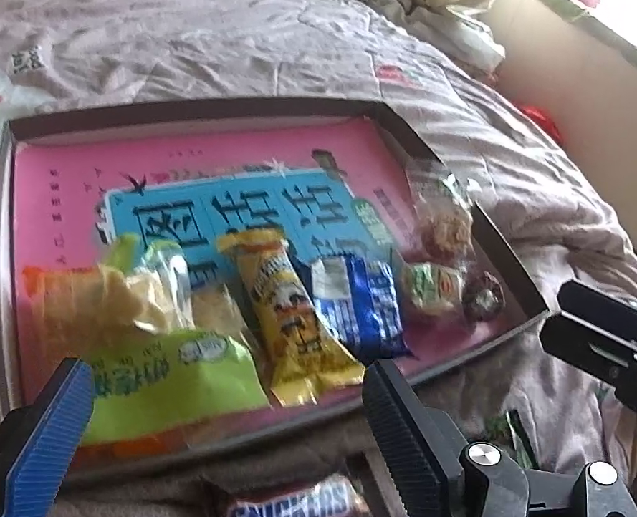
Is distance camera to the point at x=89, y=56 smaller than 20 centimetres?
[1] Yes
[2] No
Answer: 2
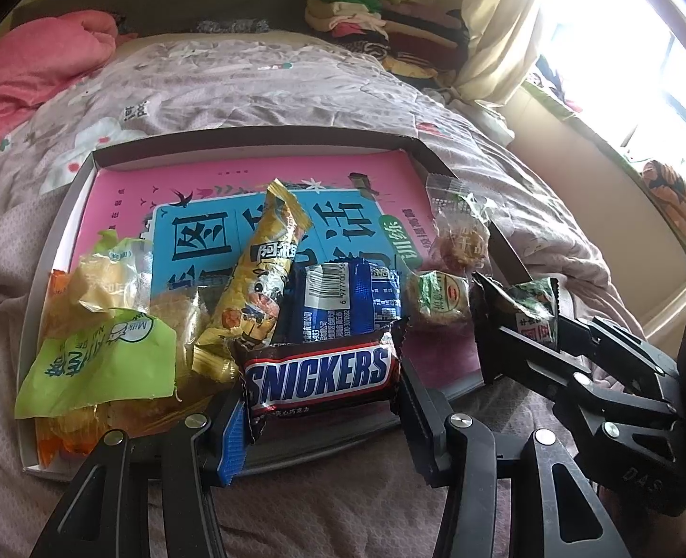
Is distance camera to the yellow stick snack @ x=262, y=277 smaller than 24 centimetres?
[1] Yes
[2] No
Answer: 1
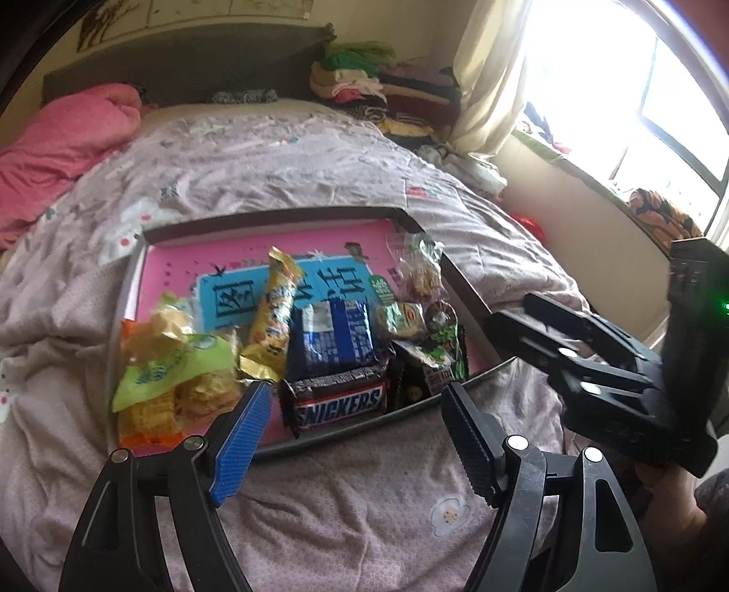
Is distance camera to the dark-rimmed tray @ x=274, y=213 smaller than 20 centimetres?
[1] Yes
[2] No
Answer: 2
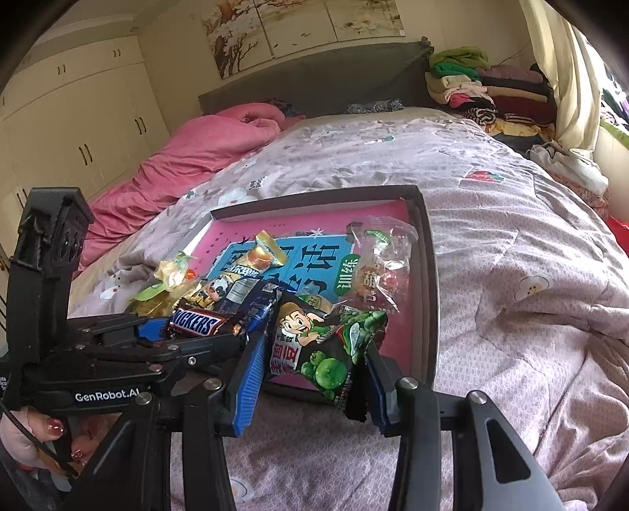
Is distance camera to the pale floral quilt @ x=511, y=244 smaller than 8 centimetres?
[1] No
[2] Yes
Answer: 1
